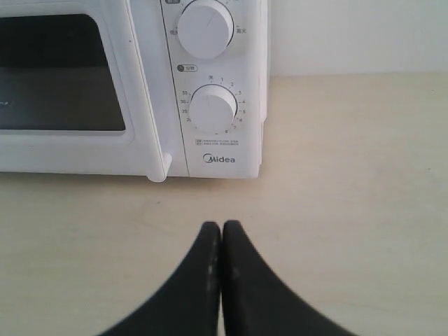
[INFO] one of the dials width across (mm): 44
